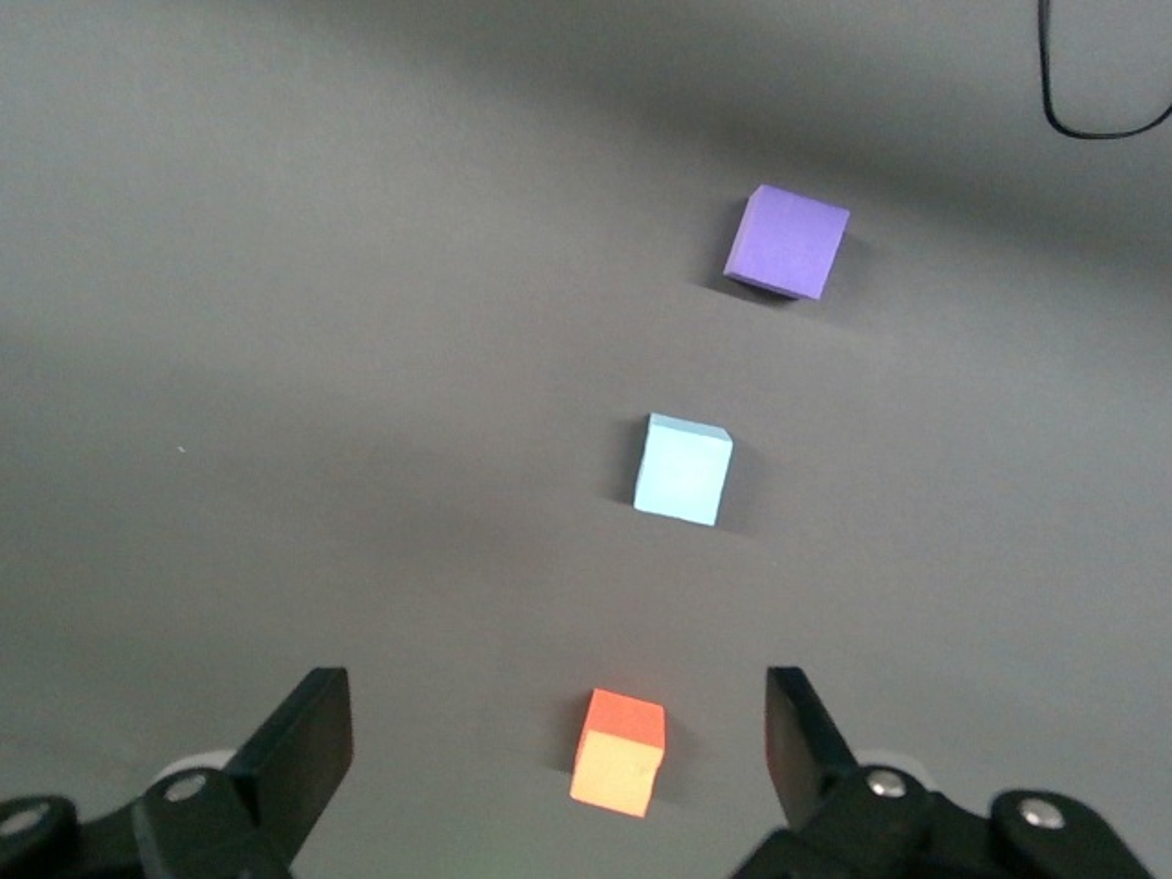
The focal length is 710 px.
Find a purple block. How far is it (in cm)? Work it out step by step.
Pixel: (788, 242)
Opposite edges: (770, 291), (802, 197)
Span in the image = sqrt((802 - 770)^2 + (291 - 197)^2) = 99 px
Actual span: about 6.3 cm
Distance from the camera = focal length * actual span / span in the image = 710 * 6.3 / 99 = 45.2 cm
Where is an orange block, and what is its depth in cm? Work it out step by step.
Pixel: (619, 746)
Opposite edges: (605, 806), (634, 700)
Span in the image = sqrt((634 - 605)^2 + (806 - 700)^2) = 110 px
Actual span: about 8.3 cm
Distance from the camera = focal length * actual span / span in the image = 710 * 8.3 / 110 = 53.6 cm
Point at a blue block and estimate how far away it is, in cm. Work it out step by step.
Pixel: (685, 453)
Opposite edges: (672, 517), (693, 423)
Span in the image = sqrt((693 - 672)^2 + (517 - 423)^2) = 96 px
Actual span: about 7.0 cm
Distance from the camera = focal length * actual span / span in the image = 710 * 7.0 / 96 = 51.8 cm
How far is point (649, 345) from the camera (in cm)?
54.5
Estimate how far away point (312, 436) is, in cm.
58.0
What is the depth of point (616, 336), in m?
0.546
